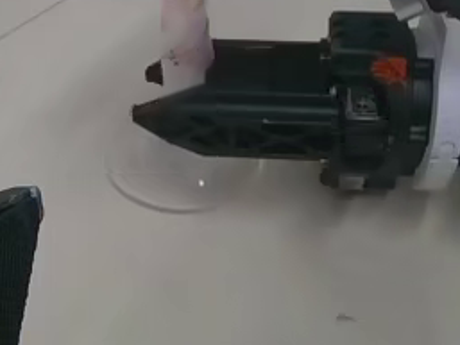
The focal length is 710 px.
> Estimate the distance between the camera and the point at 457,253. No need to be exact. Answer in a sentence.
From the viewpoint of this photo, the point at 457,253 is 26cm away.
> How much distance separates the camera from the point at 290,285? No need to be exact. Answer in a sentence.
The range from the camera to the point at 290,285 is 25cm.
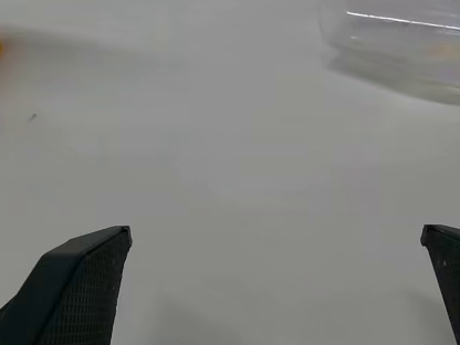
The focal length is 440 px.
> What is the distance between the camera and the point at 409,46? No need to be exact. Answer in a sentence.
The point at 409,46 appears at a camera distance of 20cm.
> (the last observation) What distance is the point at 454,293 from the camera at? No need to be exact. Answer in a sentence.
The z-distance from the camera to the point at 454,293 is 9cm.
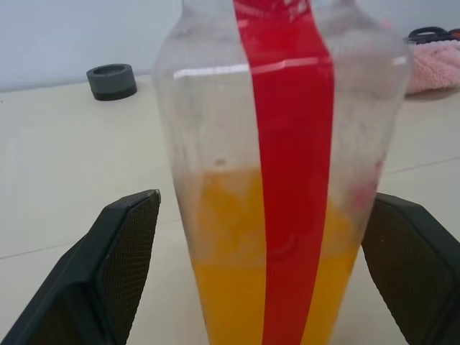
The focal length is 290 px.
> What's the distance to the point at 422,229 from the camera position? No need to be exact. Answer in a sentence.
The distance from the camera to the point at 422,229 is 7cm.
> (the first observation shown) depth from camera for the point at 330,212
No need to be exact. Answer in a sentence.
Relative to the camera, the point at 330,212 sits at a depth of 28cm.
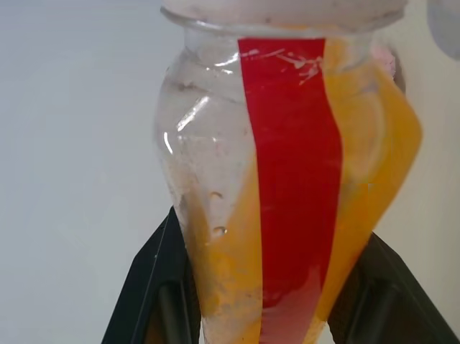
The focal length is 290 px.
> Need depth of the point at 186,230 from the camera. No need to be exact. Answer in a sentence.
The depth of the point at 186,230 is 7cm.
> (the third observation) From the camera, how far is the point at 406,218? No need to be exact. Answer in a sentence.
Along the camera's viewing axis, the point at 406,218 is 7cm out.
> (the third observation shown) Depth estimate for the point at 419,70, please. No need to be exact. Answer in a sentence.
The z-distance from the camera to the point at 419,70 is 30cm.
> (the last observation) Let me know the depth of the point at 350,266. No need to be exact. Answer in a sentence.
The depth of the point at 350,266 is 7cm.
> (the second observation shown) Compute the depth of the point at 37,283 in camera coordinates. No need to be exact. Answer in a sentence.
The camera is separated from the point at 37,283 by 7cm.
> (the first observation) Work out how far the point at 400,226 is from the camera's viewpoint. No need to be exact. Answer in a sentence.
The camera is separated from the point at 400,226 by 27cm.
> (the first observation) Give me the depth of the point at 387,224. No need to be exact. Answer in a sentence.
From the lens, the point at 387,224 is about 27cm away.
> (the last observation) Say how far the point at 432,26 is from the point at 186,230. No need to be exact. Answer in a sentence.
The segment joining the point at 432,26 and the point at 186,230 has a length of 37cm.
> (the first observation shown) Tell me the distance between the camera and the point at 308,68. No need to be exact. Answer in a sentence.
The distance between the lens and the point at 308,68 is 25cm.
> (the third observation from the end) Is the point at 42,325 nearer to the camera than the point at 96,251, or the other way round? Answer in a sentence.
Checking the point at 96,251 against the point at 42,325, the one with less depth is the point at 42,325.
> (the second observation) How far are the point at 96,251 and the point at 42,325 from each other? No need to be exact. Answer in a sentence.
distance from the point at 96,251 to the point at 42,325 is roughly 2cm
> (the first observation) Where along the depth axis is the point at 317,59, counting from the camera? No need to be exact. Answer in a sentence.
Relative to the camera, the point at 317,59 sits at a depth of 26cm.
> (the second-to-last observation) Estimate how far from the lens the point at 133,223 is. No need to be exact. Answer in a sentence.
The camera sees the point at 133,223 at a depth of 8cm.
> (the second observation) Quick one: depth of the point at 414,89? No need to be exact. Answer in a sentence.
The camera depth at the point at 414,89 is 21cm.
